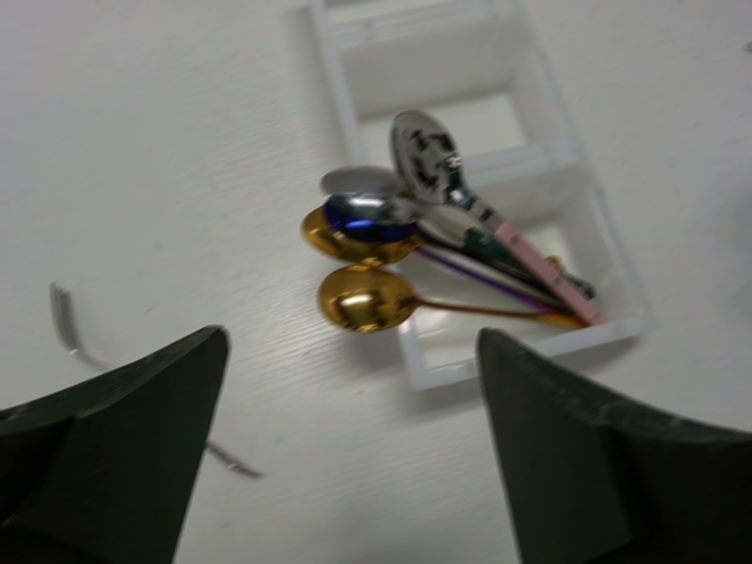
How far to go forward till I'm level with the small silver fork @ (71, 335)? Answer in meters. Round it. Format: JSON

{"answer_m": 0.10}

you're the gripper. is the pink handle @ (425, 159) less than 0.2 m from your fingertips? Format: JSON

{"answer": true}

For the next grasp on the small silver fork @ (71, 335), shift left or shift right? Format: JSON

{"answer": "left"}

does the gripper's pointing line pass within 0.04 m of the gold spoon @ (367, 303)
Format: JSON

{"answer": false}

